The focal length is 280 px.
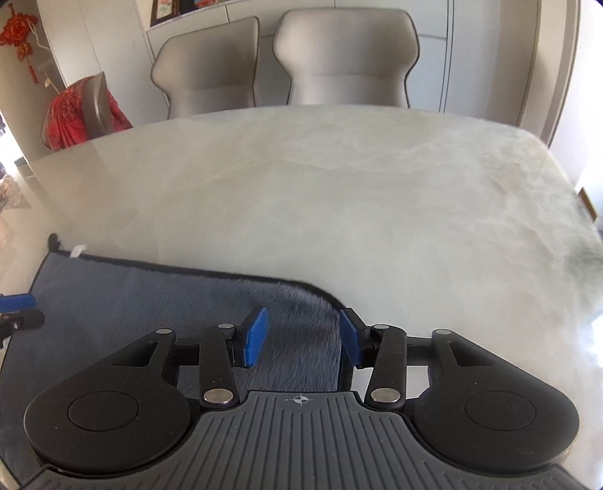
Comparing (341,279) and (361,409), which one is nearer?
(361,409)

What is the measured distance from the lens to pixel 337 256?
0.731 ft

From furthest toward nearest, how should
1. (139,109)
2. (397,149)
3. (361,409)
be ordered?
(139,109), (397,149), (361,409)

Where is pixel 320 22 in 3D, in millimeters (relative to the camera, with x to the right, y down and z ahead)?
(59, -739, 695)

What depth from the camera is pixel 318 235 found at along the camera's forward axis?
0.239 metres

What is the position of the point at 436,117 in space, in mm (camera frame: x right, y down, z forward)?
(198, -196, 352)

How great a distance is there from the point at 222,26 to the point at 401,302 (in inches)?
41.57

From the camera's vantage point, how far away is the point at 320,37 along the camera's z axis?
72.3 cm

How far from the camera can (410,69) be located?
28.56 inches

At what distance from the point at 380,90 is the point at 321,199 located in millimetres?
766

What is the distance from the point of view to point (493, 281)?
0.621 feet

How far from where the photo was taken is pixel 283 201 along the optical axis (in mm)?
269

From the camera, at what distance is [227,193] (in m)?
0.289

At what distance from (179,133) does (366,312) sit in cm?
40.1

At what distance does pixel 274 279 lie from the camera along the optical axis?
20.4cm

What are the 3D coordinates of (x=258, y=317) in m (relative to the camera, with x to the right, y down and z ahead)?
(-0.020, 0.030, 0.122)

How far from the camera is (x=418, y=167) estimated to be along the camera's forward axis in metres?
0.282

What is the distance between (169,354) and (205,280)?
5.39 inches

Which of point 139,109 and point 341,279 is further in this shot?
point 139,109

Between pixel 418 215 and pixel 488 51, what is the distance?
3.598ft

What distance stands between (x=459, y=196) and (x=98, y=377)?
0.300 meters

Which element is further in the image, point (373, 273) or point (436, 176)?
point (436, 176)

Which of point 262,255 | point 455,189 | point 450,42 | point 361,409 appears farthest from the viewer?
point 450,42
